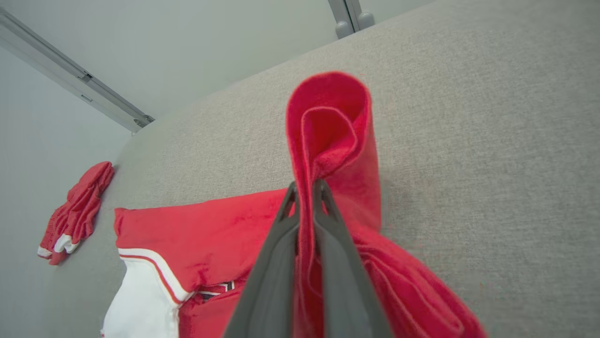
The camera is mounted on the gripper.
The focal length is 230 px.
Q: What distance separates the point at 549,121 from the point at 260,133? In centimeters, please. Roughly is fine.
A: 28 centimeters
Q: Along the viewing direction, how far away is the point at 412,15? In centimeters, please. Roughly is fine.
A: 31 centimeters
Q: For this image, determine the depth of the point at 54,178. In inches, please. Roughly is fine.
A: 29 inches
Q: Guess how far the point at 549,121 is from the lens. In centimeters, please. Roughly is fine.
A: 16 centimeters
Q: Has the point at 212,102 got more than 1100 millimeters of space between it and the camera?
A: No
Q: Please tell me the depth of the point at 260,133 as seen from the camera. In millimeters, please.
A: 314 millimeters
